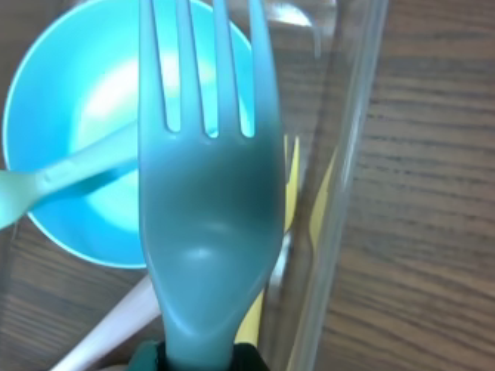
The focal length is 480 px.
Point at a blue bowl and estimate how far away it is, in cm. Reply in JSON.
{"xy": [73, 92], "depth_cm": 23.7}
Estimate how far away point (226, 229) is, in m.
0.09
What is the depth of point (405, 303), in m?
0.24
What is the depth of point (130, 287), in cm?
26.9
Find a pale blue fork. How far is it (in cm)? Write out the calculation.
Position in the image: (210, 176)
Edges: (141, 221), (281, 221)
Apparent size = 281 - 141 = 140 px
Physical size: about 2.7 cm
Depth = focal length * physical size / apparent size = 480 * 2.7 / 140 = 9.3 cm
